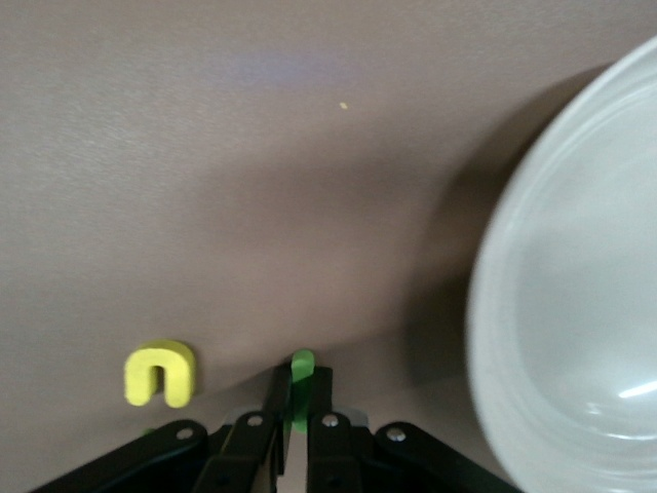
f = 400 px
### The point at (293, 366) is how far from the camera?
approximately 0.151 metres

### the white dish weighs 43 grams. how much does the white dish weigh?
it weighs 43 grams.

### Now find how far the counter near (308, 154) is from the beige plate near (576, 308).
approximately 0.120 metres

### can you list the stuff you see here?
a black gripper, a green piece, a yellow arch-shaped piece and a round white dish on a plain surface.

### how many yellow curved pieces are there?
just one

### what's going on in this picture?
a black gripper is holding something green over a plain brownish-grey surface, with a yellow curved piece on one side and a round white dish on the other.

### From the camera, how far is the point at (554, 314)?
approximately 0.155 metres

